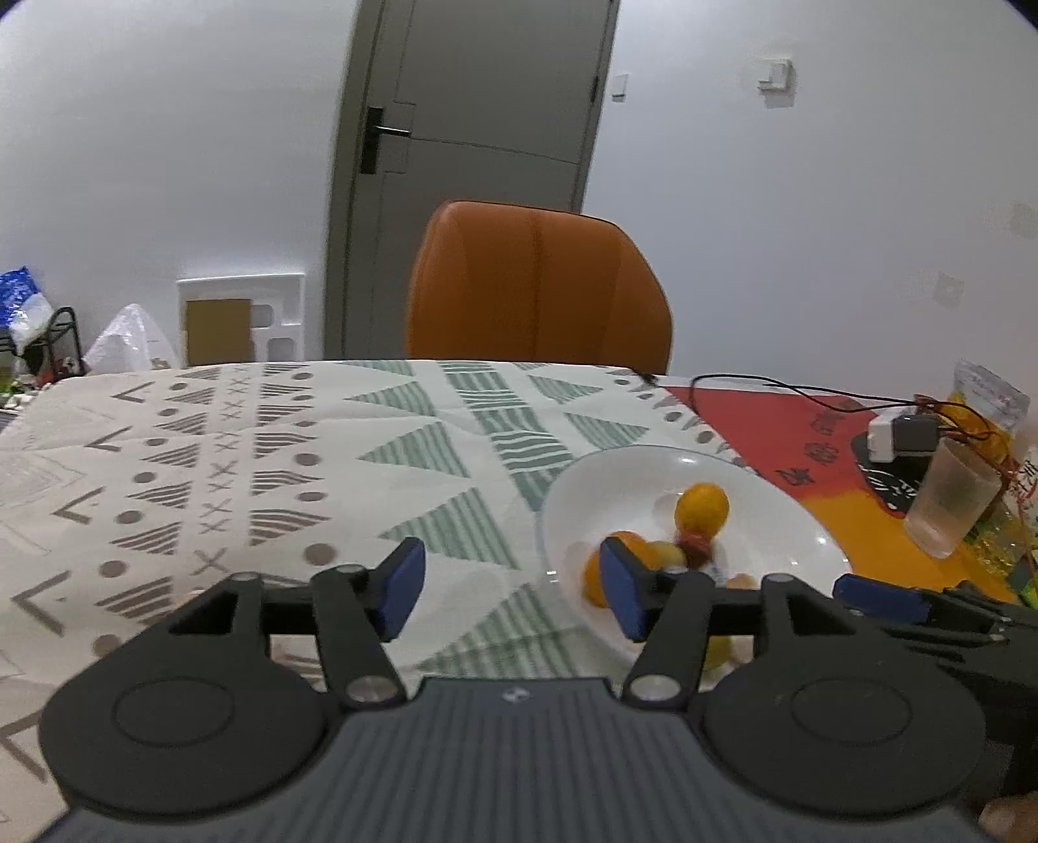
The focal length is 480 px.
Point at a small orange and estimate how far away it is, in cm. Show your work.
Pixel: (700, 510)
Edges: (697, 533), (707, 482)
Apparent span = √((707 − 697)² + (533 − 482)²) = 52 px
Actual span ≈ 3.3 cm
Distance from the camera = focal length × actual span / apparent span = 480 × 3.3 / 52 = 30.5 cm
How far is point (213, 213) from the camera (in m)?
1.233
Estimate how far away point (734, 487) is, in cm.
32.7
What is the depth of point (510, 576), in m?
0.263
